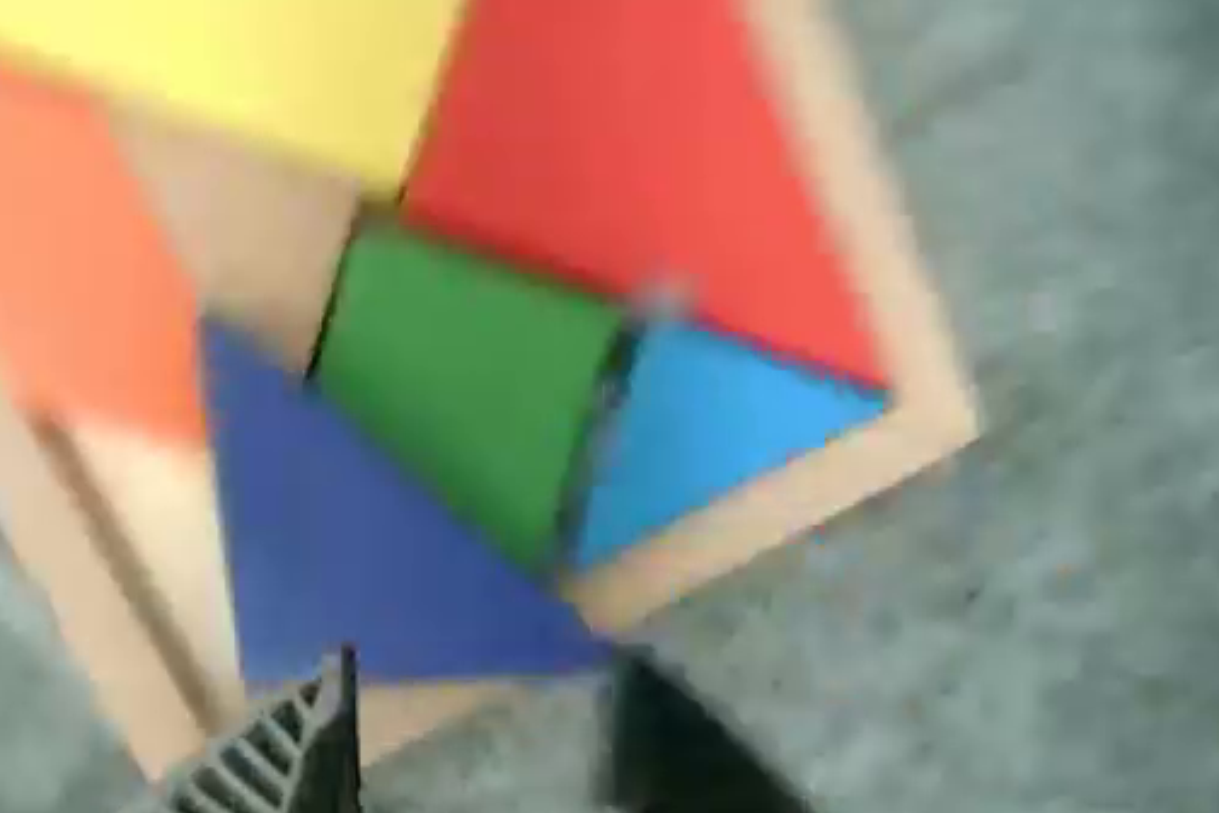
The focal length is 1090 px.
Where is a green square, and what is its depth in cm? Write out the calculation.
Location: (463, 359)
Edges: (322, 345), (581, 440)
Apparent size = sqrt((581 - 322)**2 + (440 - 345)**2) = 276 px
True size ~ 3.5 cm
Distance = focal length * true size / apparent size = 1090 * 3.5 / 276 = 13.8 cm
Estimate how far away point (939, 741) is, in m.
0.16
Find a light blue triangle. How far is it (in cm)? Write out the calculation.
Location: (714, 412)
Edges: (649, 327), (734, 488)
Apparent size = sqrt((734 - 649)**2 + (488 - 327)**2) = 182 px
True size ~ 2.4 cm
Distance = focal length * true size / apparent size = 1090 * 2.4 / 182 = 14.4 cm
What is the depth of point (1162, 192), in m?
0.15
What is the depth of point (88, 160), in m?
0.13
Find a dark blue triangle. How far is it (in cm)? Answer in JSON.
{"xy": [344, 552], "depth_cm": 12.7}
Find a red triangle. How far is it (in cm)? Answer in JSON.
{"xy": [603, 146], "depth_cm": 13.7}
